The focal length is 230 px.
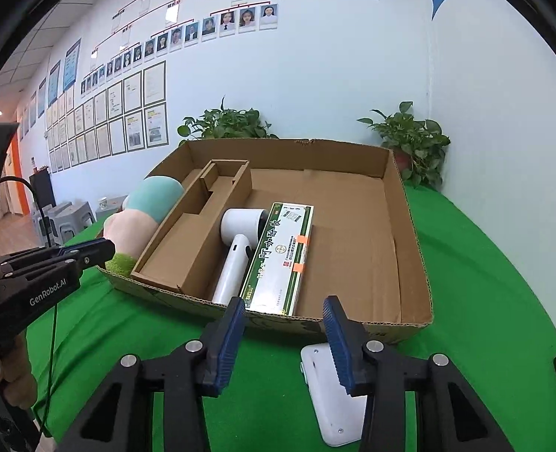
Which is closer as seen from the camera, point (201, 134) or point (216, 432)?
point (216, 432)

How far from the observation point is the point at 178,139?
1.386m

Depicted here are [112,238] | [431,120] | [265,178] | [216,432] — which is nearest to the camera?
[216,432]

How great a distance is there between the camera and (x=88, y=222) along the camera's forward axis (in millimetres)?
1401

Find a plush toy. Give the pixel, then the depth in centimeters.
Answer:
[141,215], 28.8 centimeters

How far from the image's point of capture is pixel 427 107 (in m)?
0.923

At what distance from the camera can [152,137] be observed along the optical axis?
4.670ft

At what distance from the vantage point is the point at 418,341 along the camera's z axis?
21.5cm

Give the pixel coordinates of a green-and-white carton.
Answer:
[283,252]

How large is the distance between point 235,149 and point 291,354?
412mm

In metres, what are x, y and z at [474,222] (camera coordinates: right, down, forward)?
(0.660, -0.026, 0.560)

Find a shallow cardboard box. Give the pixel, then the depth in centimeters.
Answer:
(406, 223), 28.7 centimeters

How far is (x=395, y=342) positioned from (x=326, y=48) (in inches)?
51.58

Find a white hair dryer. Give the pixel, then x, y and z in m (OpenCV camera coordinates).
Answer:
[238, 245], at (-0.052, 0.025, 0.300)

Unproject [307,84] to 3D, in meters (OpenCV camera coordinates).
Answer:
(0.155, -0.766, 1.061)

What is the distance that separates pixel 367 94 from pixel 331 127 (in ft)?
0.920

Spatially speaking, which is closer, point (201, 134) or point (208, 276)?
point (208, 276)

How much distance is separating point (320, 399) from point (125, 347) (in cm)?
23.4

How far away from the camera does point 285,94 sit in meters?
1.115

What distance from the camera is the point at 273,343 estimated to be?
9.27 inches

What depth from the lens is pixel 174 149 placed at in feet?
4.675
